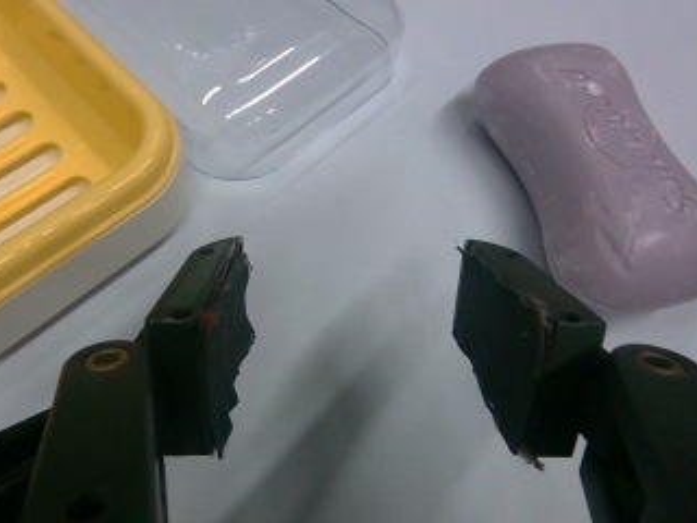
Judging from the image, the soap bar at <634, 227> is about 8.3 cm long.
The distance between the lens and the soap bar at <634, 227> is 12.1 cm.
